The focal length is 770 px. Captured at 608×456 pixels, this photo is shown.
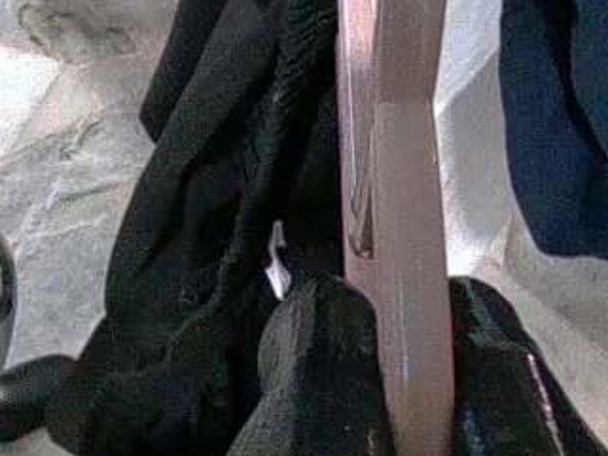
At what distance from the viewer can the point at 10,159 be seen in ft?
2.922

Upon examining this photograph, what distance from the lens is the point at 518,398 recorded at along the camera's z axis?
0.067 metres

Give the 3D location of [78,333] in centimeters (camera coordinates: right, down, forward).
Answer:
(-23.3, 11.1, 79.2)

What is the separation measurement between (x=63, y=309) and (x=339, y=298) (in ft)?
2.532

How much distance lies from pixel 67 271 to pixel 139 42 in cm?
34.8

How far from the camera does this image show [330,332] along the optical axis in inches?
2.97

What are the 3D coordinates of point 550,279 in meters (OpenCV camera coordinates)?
(0.302, 0.063, 0.918)

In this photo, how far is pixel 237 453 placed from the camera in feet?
0.222

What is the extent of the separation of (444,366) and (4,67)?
99.4 centimetres

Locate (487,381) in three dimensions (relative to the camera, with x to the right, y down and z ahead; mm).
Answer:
(17, 14, 69)

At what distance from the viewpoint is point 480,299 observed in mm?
80

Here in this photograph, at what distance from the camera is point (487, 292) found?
83 mm

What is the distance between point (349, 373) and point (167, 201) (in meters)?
0.157

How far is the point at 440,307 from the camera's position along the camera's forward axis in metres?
0.073

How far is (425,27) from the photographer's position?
7.7cm

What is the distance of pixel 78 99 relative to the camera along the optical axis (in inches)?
37.48
